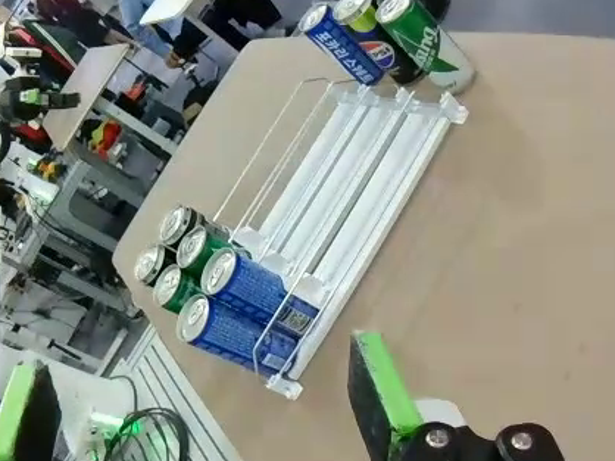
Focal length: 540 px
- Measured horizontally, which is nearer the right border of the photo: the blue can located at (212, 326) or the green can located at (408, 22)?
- The green can.
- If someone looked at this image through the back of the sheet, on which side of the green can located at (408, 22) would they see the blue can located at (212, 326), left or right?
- Right.
